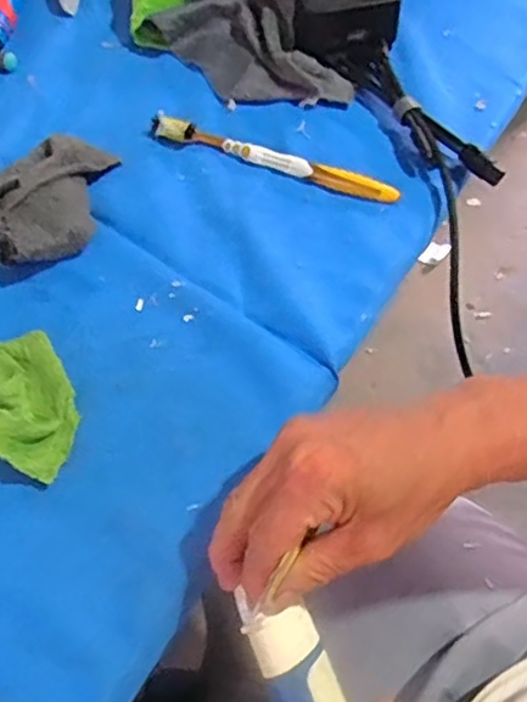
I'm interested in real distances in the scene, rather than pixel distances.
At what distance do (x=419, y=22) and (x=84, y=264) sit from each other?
0.34 metres

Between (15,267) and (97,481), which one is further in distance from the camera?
(15,267)

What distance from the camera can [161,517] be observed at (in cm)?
37.9

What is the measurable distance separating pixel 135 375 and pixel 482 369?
0.85 meters

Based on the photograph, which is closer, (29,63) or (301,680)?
(301,680)

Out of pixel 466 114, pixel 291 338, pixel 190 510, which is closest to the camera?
pixel 190 510

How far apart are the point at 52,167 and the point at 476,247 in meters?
0.95

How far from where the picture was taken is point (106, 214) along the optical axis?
1.616ft

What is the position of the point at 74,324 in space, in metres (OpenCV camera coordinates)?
(-0.121, -0.017, 0.445)

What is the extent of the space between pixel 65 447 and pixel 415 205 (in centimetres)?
28.4

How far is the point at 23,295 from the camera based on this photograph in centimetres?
45.8

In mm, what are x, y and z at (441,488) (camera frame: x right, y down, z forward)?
(78, 61, 315)

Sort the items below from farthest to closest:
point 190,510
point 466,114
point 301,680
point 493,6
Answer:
point 493,6 → point 466,114 → point 190,510 → point 301,680

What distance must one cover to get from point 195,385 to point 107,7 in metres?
0.38

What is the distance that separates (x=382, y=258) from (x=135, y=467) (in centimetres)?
21.0

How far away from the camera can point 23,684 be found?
13.19 inches

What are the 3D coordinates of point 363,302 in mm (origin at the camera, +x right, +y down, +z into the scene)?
(62, -30, 449)

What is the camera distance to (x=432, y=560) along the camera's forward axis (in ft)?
1.56

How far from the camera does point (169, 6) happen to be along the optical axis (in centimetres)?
57.7

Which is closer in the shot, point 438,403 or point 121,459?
point 438,403

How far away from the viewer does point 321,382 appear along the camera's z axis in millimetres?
425

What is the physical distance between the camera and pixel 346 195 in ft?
1.64

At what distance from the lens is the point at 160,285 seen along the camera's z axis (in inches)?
18.03
